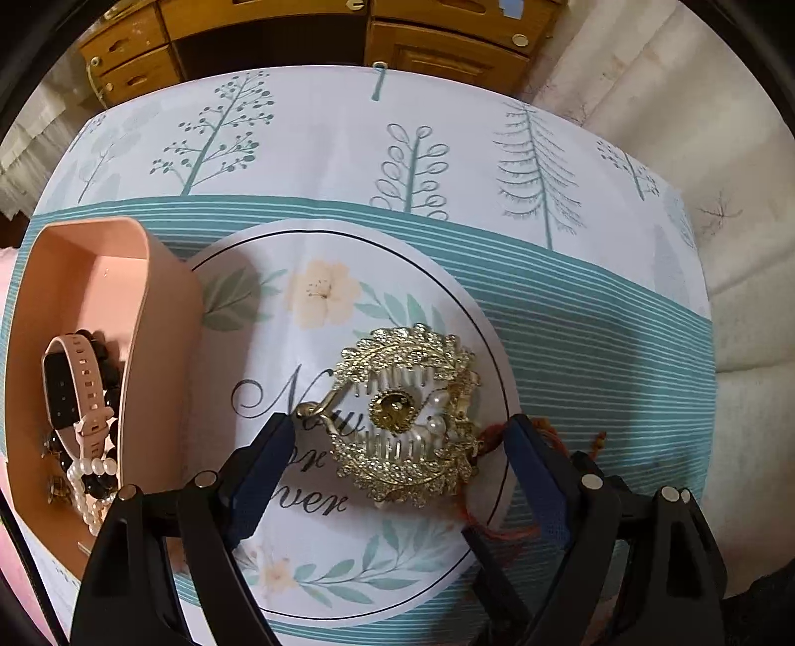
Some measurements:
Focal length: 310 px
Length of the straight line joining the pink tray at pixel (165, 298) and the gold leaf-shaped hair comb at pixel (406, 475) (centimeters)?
About 11.5 cm.
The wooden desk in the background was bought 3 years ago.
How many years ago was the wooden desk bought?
The wooden desk was bought 3 years ago.
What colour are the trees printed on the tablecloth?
Mostly teal green
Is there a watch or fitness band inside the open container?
Yes, there is
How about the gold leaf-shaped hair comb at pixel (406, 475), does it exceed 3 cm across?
Yep.
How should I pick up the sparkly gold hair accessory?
Grip it gently by its sturdy edges so the stones and pearls don't come loose.
